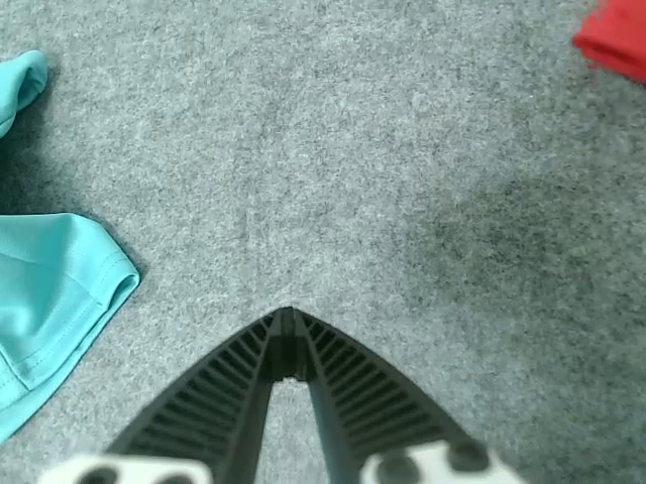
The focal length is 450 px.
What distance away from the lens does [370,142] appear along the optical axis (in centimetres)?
23.7

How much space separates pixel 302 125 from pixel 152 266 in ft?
0.373

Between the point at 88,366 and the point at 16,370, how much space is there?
0.038 m

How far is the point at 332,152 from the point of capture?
241mm

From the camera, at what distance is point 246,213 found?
24.6 cm

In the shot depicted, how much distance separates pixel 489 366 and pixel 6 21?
37.0 cm

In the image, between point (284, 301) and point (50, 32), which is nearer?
point (284, 301)

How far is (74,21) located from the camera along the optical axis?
294 millimetres

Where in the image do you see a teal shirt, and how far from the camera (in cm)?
(45, 292), 25.4 cm

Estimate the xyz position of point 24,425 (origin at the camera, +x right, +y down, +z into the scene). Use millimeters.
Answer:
(-167, 102, 256)

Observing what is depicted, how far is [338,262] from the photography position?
0.231 metres

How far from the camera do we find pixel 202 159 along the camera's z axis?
0.257 metres

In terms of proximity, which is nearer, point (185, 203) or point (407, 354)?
point (407, 354)

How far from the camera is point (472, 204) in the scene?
22.1 cm

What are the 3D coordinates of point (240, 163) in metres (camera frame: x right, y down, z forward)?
(-0.044, -0.044, 0.251)

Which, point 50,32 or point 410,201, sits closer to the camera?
point 410,201

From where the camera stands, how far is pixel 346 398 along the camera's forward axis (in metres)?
0.092

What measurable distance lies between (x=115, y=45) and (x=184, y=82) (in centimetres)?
5.7
